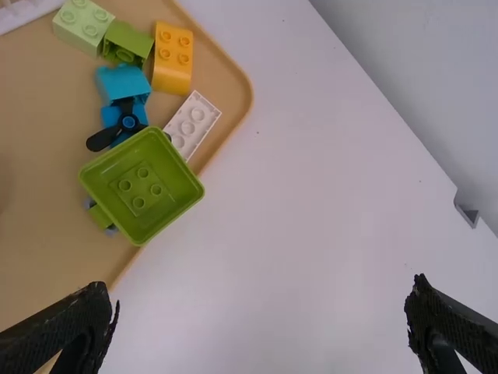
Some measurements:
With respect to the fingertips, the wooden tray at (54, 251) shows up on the left side of the frame.
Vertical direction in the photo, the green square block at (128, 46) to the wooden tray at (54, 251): down.
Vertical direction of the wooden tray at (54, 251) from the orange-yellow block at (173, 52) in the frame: down
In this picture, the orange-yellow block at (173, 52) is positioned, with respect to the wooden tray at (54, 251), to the right.
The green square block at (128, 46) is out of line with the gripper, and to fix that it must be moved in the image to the right.
